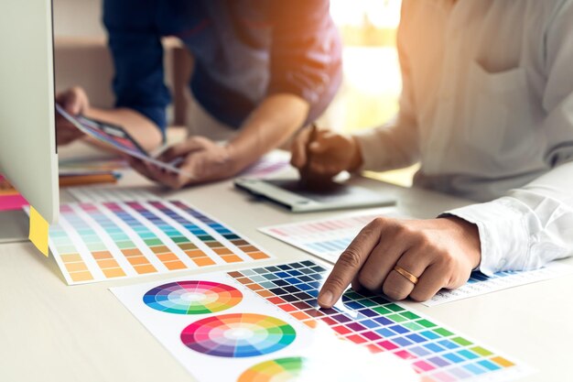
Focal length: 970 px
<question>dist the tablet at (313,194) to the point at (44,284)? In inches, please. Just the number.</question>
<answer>19.3</answer>
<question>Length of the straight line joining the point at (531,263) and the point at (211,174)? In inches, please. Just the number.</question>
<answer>22.9</answer>
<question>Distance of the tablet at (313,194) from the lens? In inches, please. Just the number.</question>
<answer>54.2</answer>
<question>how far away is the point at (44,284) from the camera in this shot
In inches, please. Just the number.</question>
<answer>38.9</answer>
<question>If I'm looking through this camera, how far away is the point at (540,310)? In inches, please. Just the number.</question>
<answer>37.4</answer>
